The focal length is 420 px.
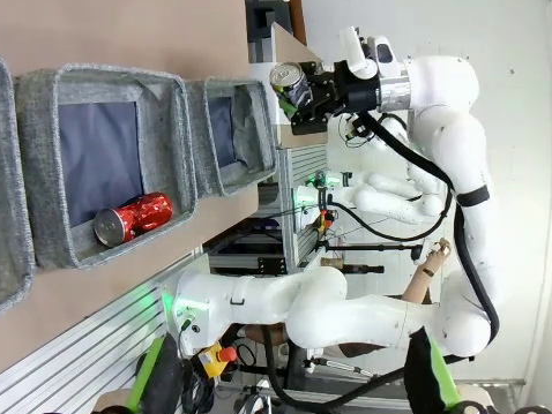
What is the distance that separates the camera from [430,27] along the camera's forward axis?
9.947 feet

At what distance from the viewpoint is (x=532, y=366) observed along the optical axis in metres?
3.202

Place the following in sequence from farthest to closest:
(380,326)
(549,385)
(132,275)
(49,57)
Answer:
(549,385) > (380,326) > (132,275) > (49,57)

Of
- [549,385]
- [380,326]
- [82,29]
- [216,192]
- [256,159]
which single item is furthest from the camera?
[549,385]

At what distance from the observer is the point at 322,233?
2554 millimetres

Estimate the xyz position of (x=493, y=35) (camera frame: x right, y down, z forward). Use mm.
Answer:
(1748, -1411, 2872)

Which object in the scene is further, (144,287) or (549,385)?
(549,385)

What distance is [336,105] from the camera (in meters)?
0.648

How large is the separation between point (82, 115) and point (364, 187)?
6.161 feet

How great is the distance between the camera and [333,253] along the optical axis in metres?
2.731

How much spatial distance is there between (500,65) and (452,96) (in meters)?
2.911

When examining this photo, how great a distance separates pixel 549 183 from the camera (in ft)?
9.672

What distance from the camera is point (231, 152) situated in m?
0.949

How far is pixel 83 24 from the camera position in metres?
0.494

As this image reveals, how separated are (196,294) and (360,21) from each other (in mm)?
2975

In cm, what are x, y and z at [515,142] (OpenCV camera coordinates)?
(194.2, -55.1, 300.0)

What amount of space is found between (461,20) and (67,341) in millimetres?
3434

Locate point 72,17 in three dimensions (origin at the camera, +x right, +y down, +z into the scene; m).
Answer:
(-0.267, -0.255, 0.471)

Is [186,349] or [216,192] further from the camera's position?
[186,349]

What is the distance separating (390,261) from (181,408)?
2.745 m

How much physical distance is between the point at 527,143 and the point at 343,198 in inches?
75.31

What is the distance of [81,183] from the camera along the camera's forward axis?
0.503 meters

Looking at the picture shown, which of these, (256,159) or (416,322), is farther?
(256,159)
